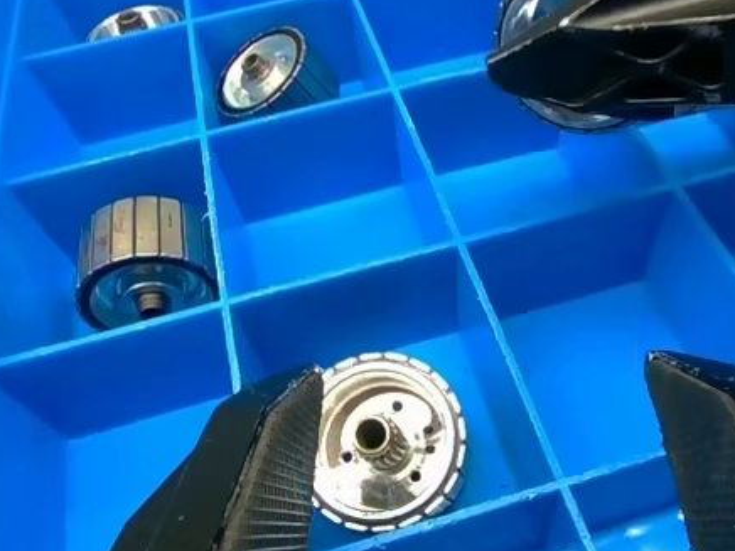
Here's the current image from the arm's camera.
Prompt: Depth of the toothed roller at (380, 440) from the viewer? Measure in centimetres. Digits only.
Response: 13.7

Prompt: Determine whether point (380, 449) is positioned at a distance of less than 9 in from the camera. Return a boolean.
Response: true

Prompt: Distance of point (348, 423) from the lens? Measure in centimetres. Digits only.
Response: 14.1

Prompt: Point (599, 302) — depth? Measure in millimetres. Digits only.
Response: 169

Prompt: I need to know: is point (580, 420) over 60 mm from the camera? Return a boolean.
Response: true

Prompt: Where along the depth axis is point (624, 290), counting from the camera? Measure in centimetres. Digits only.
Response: 17.0

